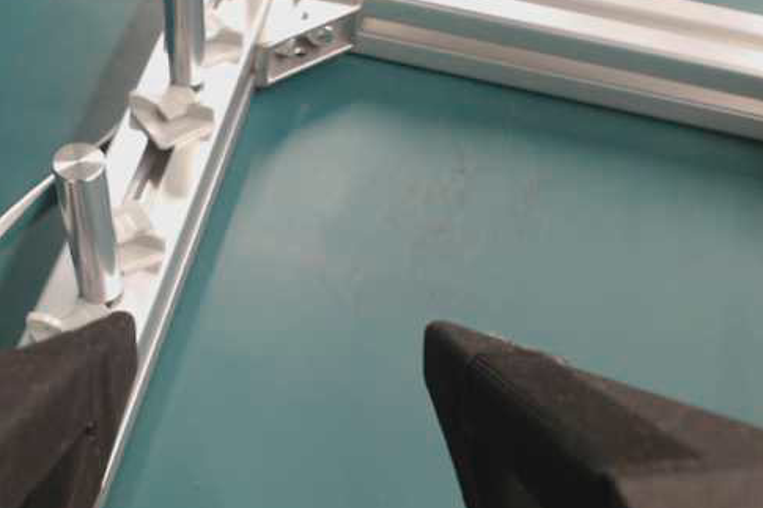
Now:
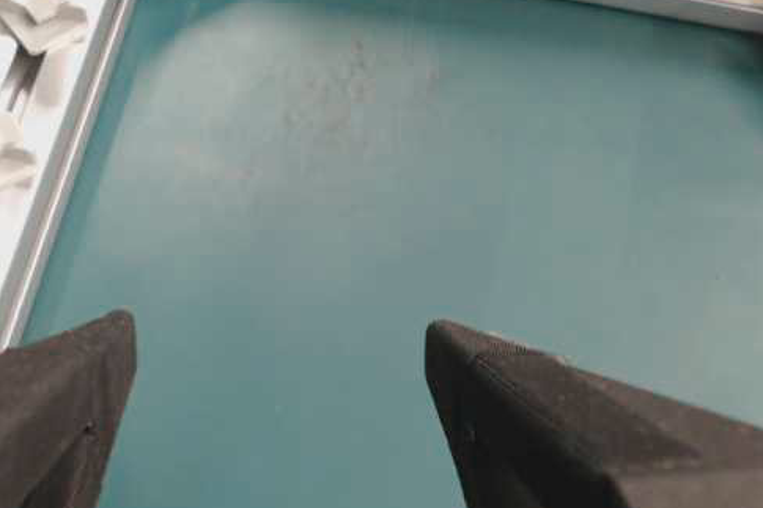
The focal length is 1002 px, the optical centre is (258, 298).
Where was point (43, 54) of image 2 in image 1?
[171, 149]
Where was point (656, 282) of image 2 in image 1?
[752, 390]
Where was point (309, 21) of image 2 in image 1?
[412, 128]
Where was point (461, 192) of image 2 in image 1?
[560, 295]
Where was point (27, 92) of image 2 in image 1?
[155, 183]
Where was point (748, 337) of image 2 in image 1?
out of view
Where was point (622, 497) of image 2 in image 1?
on the gripper
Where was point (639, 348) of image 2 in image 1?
hidden
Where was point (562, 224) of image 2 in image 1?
[658, 330]
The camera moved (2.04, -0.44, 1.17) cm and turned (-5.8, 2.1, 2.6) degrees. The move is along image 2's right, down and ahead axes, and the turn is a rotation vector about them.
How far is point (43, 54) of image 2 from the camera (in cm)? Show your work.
Same point in image 1: (171, 149)
Lens distortion: small
Without the rotation = (171, 149) rotated by (5.8, -2.1, -2.6) degrees = (122, 48)
Shift in x = 122 − 43 = 79 px
Pixels from centre = 122 − 258 = -136 px
Depth = (focal length × move right − pixels from centre × move ahead) ÷ shift = (1002 × 2.04 − (-136) × 1.17) ÷ 79 = (2044.08 − (-159.12)) ÷ 79 = 2203.2 ÷ 79 = 27.9 cm
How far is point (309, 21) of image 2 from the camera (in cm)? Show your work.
Same point in image 1: (412, 128)
Lens distortion: small
Without the rotation = (412, 128) rotated by (5.8, -2.1, -2.6) degrees = (367, 16)
Shift in x = 367 − 309 = 58 px
Pixels from centre = 367 − 258 = 109 px
Depth = (focal length × move right − pixels from centre × move ahead) ÷ shift = (1002 × 2.04 − 109 × 1.17) ÷ 58 = (2044.08 − 127.53) ÷ 58 = 1916.55 ÷ 58 = 33.0 cm
